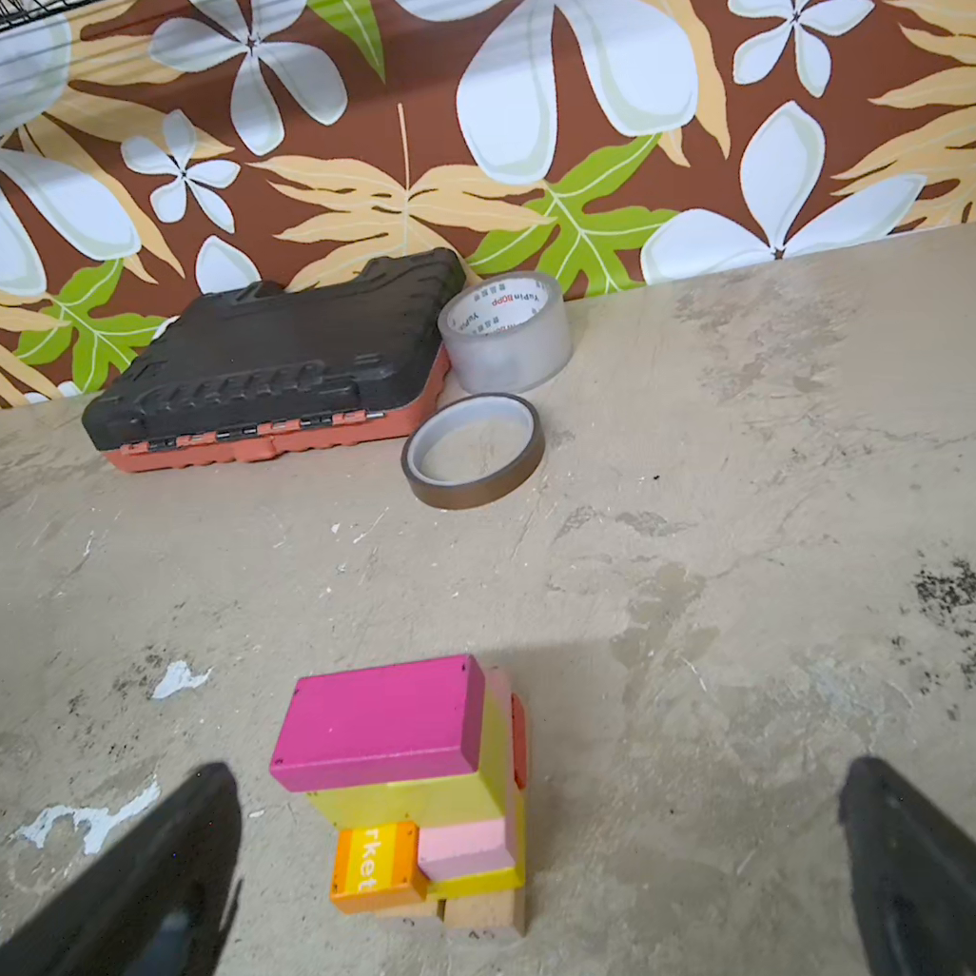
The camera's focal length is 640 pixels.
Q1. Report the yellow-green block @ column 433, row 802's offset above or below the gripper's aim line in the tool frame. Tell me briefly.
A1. Roughly 95 mm down.

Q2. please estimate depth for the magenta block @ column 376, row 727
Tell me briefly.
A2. I'd estimate 188 mm.

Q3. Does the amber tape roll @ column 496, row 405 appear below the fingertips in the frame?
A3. No.

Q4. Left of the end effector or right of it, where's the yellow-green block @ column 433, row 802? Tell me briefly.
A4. Left, as far as I can tell.

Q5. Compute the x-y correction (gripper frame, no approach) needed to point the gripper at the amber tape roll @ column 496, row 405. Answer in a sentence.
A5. It's 22 mm left and 96 mm down in the gripper's frame.

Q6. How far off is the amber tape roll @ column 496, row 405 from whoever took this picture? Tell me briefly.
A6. That's 442 mm.

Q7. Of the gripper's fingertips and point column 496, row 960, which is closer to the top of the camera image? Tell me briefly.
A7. The gripper's fingertips are nearer the top of the camera image than point column 496, row 960.

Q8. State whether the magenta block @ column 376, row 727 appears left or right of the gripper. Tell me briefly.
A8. Confirmed: left.

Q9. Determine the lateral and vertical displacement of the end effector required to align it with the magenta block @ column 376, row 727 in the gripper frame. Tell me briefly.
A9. Go 45 mm left and 69 mm down.

